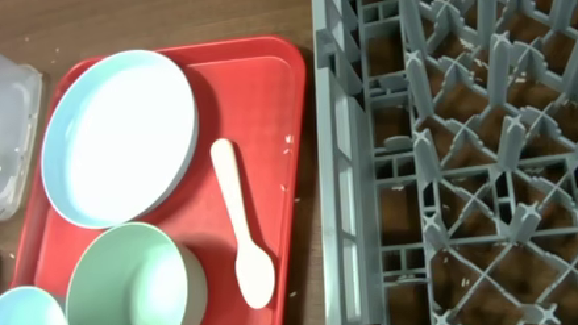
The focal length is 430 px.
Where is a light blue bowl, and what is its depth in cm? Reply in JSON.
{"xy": [123, 125], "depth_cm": 43.7}
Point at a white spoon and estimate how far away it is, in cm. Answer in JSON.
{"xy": [254, 266], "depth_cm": 35.1}
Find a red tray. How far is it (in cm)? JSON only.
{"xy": [245, 73], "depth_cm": 40.9}
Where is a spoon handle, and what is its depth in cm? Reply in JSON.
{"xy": [223, 154], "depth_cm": 38.7}
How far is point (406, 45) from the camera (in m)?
0.346
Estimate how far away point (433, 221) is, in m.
0.296
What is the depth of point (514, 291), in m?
0.295
